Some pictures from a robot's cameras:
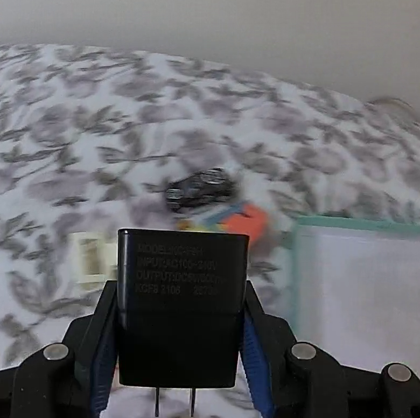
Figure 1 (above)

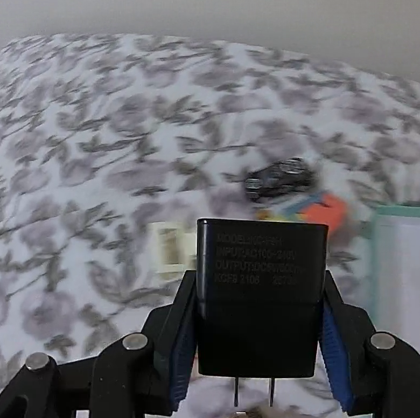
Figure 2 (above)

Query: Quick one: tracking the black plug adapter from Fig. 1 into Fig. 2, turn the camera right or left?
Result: right
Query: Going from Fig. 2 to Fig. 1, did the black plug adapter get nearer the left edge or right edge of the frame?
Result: left edge
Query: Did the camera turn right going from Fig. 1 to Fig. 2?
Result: no
